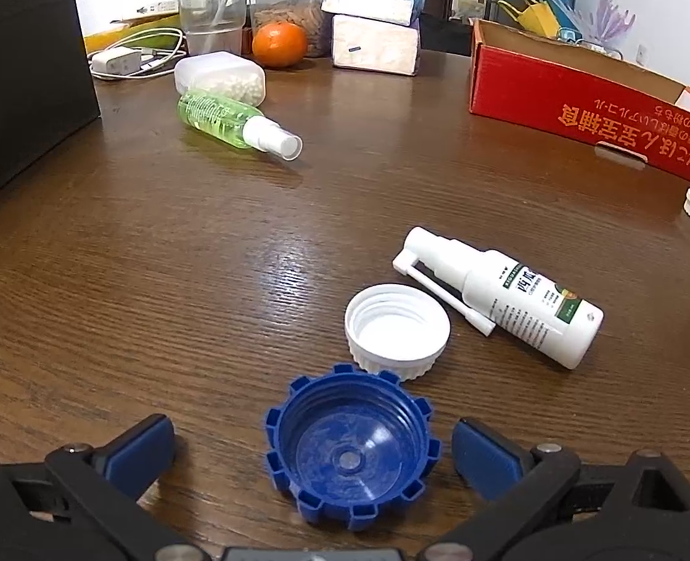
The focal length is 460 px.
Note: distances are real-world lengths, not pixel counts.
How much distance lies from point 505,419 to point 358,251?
0.11 meters

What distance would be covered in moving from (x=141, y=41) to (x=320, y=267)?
1.824 ft

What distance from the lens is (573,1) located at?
2298 mm

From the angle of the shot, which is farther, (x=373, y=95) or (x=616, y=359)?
(x=373, y=95)

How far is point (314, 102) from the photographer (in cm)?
40.6

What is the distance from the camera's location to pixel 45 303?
0.19 m

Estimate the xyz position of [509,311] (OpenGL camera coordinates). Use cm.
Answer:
(6.8, -1.2, -18.3)

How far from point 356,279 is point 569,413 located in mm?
115

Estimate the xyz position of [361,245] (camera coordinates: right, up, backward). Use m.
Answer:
(0.008, 0.018, -0.240)

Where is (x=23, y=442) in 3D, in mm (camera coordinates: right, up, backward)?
(-123, -60, -137)

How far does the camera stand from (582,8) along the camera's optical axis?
83.99 inches

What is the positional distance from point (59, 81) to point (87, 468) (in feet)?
1.24

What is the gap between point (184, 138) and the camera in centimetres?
33.9

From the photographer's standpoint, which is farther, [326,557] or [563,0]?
[563,0]

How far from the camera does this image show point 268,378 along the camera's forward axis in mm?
172

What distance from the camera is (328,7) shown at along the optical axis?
1.513ft

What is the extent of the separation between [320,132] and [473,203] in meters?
0.14

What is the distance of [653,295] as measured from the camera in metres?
0.23

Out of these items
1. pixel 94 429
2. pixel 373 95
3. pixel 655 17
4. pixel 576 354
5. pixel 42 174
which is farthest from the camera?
pixel 655 17

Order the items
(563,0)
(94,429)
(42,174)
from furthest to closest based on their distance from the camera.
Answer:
(563,0), (42,174), (94,429)

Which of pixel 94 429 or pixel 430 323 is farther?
pixel 430 323

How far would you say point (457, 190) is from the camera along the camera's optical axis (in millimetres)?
293

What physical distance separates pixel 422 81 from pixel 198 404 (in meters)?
0.45
